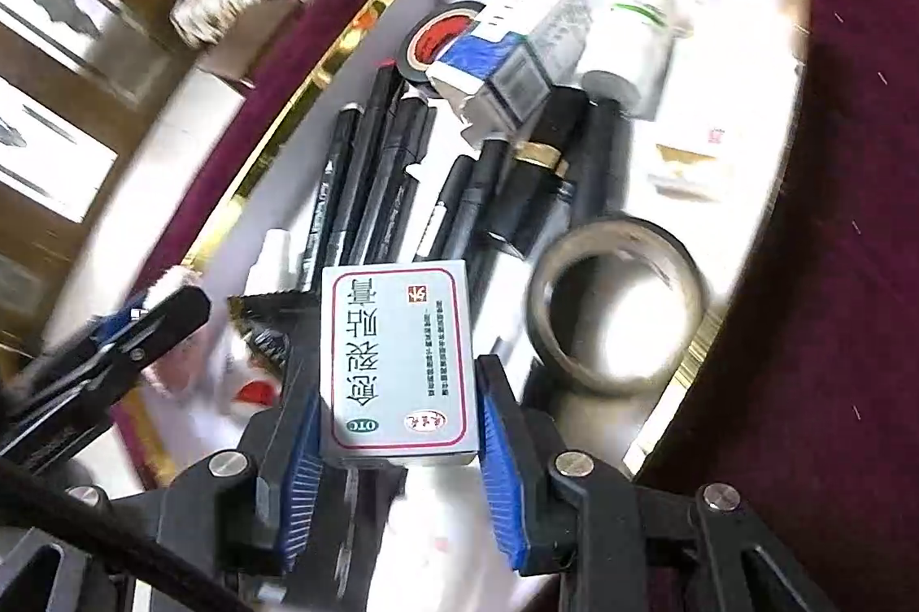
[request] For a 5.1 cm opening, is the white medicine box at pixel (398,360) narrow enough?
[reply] yes
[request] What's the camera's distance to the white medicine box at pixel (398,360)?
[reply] 10.5 cm
